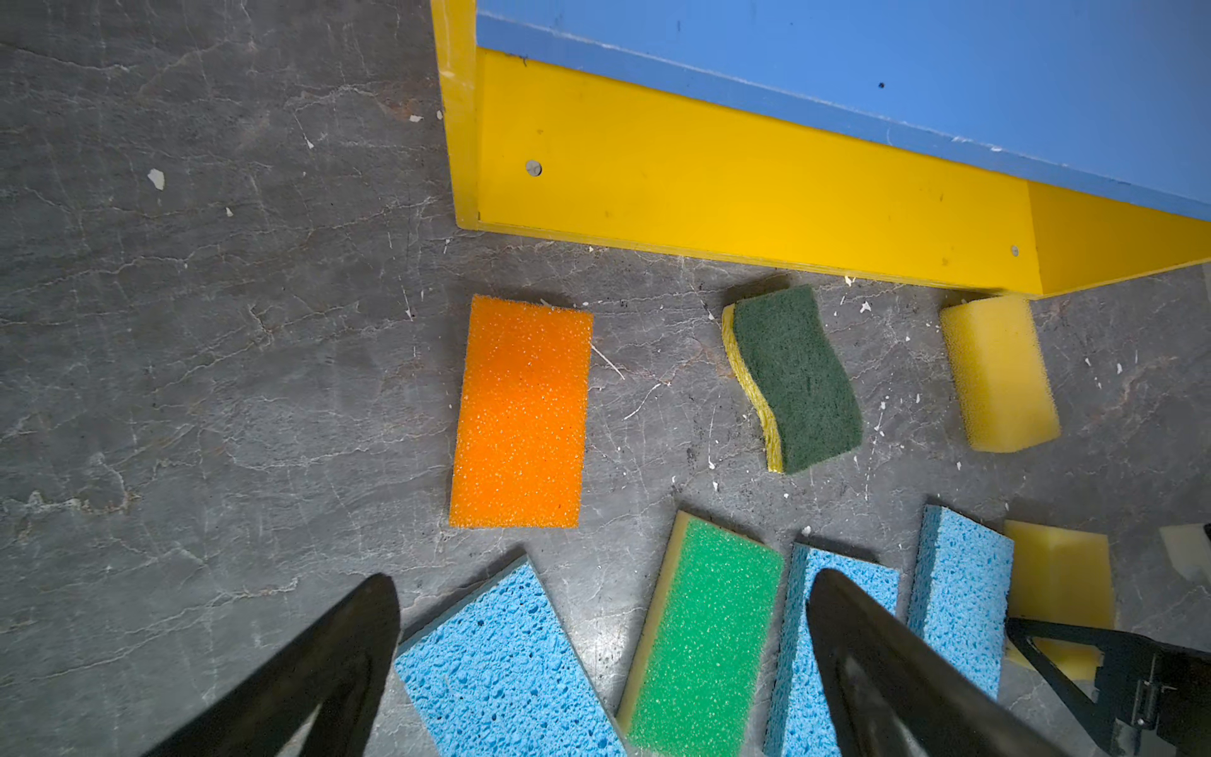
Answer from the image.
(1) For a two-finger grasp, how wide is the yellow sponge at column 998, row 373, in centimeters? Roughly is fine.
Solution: 7 centimeters wide.
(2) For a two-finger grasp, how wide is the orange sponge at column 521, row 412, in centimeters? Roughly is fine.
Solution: 7 centimeters wide.
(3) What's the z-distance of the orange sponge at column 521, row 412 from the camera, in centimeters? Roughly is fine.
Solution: I'd estimate 23 centimeters.
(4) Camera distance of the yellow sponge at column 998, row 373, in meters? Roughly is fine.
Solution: About 0.33 meters from the camera.
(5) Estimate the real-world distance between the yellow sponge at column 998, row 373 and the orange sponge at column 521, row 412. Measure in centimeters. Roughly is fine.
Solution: Looks like 36 centimeters.
